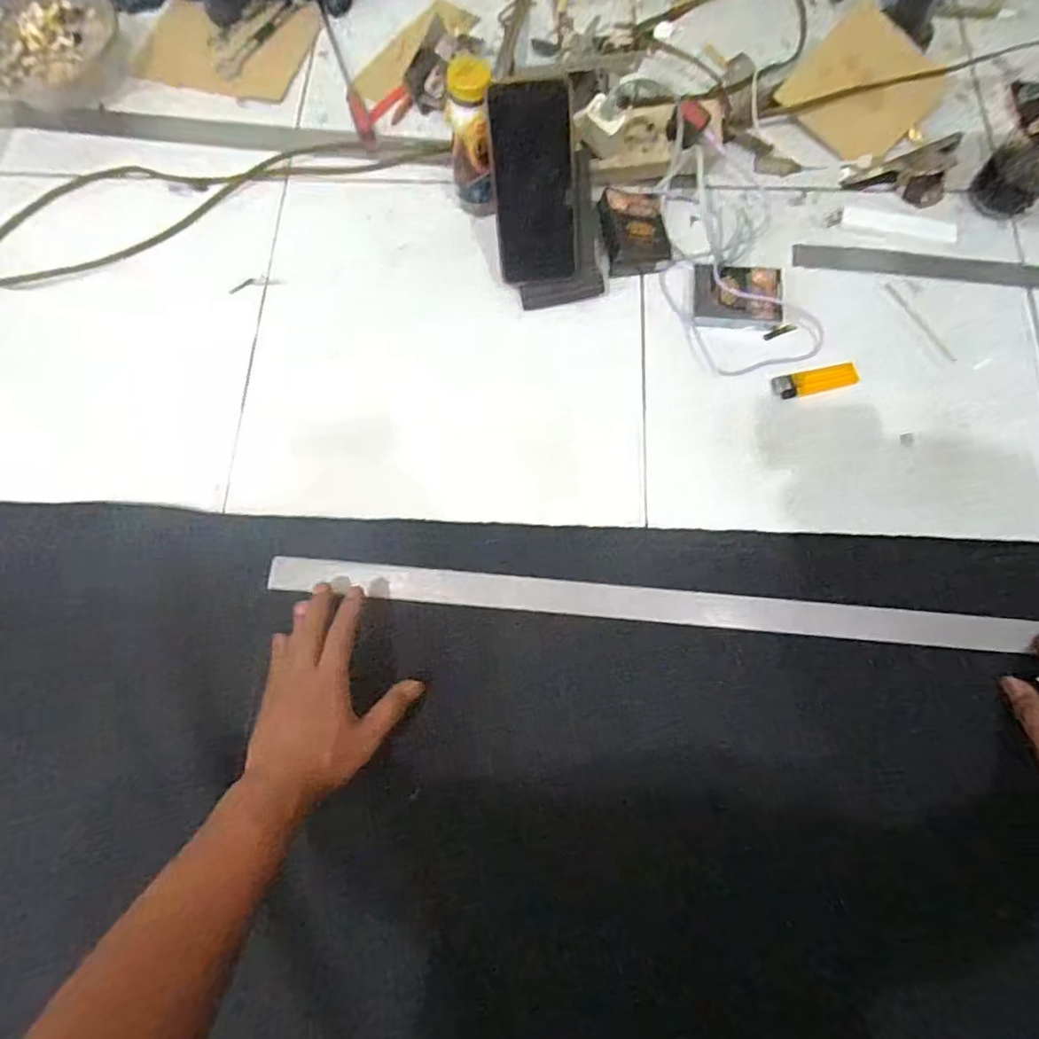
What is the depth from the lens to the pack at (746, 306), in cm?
59.3
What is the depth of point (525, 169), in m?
0.543
